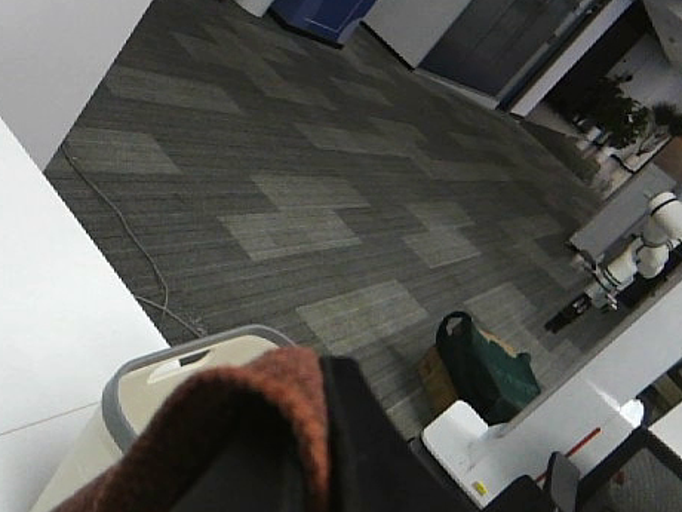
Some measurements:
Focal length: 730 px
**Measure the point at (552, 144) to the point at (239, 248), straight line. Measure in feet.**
18.8 ft

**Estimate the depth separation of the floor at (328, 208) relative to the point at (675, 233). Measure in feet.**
6.2 ft

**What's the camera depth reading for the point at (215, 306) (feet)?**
8.0 ft

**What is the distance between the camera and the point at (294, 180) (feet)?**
12.1 ft

